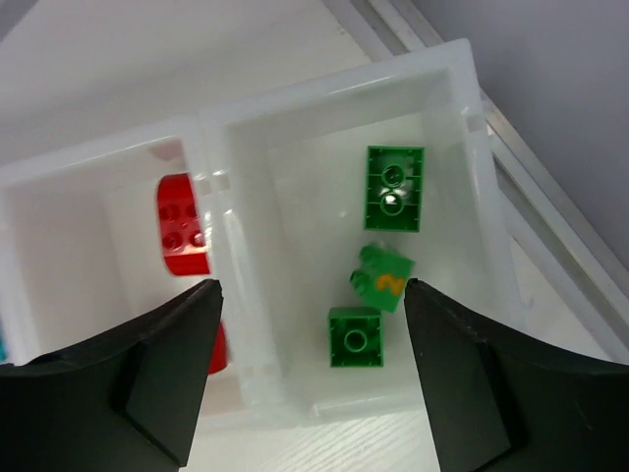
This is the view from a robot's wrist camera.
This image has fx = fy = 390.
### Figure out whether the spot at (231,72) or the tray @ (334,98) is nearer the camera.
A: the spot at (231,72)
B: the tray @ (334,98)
B

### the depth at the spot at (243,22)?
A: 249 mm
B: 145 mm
A

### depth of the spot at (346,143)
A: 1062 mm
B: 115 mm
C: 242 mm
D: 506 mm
C

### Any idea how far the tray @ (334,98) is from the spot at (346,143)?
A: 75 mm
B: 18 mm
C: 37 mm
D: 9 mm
A

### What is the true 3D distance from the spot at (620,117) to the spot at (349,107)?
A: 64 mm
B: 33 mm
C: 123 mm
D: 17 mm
C

